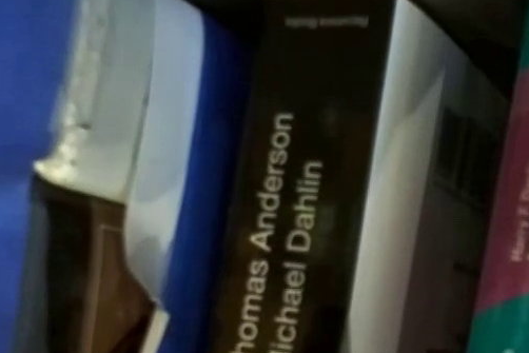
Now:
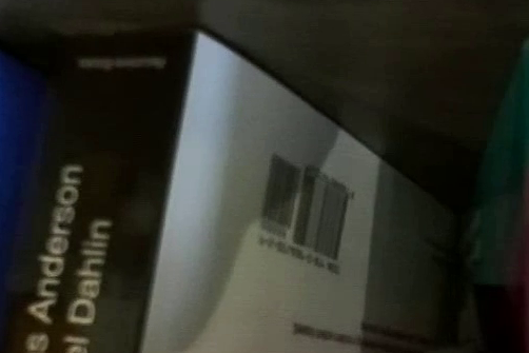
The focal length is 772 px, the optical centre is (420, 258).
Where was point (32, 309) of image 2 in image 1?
[252, 239]
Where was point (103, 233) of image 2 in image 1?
[315, 173]
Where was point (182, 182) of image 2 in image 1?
[385, 129]
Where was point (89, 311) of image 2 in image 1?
[305, 240]
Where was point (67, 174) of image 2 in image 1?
[279, 121]
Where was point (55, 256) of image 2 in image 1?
[271, 193]
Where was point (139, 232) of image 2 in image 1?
[349, 173]
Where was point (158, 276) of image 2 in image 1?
[368, 211]
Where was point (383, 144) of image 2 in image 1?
hidden
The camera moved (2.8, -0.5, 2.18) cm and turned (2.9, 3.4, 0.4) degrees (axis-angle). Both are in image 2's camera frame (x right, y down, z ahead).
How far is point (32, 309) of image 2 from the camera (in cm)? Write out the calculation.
Same point in image 1: (252, 239)
Lens distortion: small
Corrected for the turn = (252, 239) rotated by (-2.9, -3.4, -0.4) degrees = (203, 279)
Disparity in x = 203 - 32 = 171 px
Pixels from centre = 203 - 420 = -217 px
Depth = (focal length * move right - pixels from centre * move ahead) / disparity = (772 * 2.8 - (-217) * 2.18) / 171 = (2161.6 - (-473.06)) / 171 = 2634.66 / 171 = 15.4 cm
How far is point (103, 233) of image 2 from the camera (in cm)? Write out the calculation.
Same point in image 1: (315, 173)
Lens distortion: small
Corrected for the turn = (315, 173) rotated by (-2.9, -3.4, -0.4) degrees = (268, 213)
Disparity in x = 268 - 103 = 165 px
Pixels from centre = 268 - 420 = -152 px
Depth = (focal length * move right - pixels from centre * move ahead) / disparity = (772 * 2.8 - (-152) * 2.18) / 165 = (2161.6 - (-331.36)) / 165 = 2492.96 / 165 = 15.1 cm
